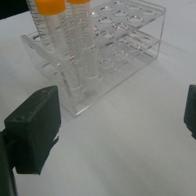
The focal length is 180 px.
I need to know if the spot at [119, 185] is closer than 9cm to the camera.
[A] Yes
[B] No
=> B
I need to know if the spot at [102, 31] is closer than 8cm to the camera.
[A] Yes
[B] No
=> B
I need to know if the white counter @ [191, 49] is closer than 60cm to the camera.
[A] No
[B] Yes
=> B
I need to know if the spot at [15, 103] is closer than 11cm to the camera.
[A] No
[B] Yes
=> A
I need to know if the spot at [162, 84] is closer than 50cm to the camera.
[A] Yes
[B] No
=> A
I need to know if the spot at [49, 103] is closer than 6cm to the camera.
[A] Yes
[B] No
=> B
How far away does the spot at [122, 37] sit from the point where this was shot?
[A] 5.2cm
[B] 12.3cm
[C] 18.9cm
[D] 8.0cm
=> C
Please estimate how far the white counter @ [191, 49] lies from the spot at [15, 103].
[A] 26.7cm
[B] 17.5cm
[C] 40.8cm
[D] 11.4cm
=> A
